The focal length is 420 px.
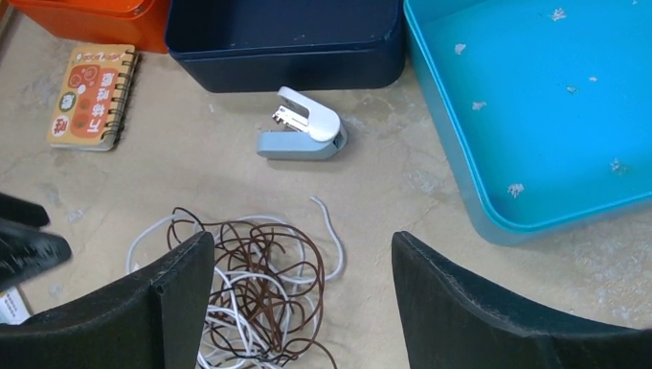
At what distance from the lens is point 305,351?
0.29 meters

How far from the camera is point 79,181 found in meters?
0.38

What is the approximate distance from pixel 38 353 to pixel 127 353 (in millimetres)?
27

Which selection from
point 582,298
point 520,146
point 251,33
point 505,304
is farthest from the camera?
point 251,33

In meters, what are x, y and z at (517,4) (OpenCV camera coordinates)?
(0.145, -0.137, 0.326)

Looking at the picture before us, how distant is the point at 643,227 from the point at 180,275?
11.32 inches

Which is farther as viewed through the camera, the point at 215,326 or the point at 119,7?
the point at 119,7

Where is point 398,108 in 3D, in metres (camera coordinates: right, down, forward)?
(0.056, -0.058, 0.327)

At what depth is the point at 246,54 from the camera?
0.31m

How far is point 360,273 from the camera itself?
0.979 feet

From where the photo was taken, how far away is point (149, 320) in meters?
0.09

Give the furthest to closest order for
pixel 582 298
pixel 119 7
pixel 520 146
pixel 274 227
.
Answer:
pixel 119 7
pixel 274 227
pixel 520 146
pixel 582 298

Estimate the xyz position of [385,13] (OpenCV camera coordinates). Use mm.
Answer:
(49, -141, 351)

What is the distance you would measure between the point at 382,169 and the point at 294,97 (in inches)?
3.40

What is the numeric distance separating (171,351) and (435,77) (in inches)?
9.00

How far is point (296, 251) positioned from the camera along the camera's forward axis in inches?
12.34

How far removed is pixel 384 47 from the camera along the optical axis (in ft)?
0.94

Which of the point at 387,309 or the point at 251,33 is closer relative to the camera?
the point at 387,309

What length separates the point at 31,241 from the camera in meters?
0.18

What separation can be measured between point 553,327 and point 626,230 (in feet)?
0.84

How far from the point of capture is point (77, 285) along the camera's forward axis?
350 mm

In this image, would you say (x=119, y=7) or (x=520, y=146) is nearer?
(x=520, y=146)

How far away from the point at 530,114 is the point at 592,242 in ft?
0.31
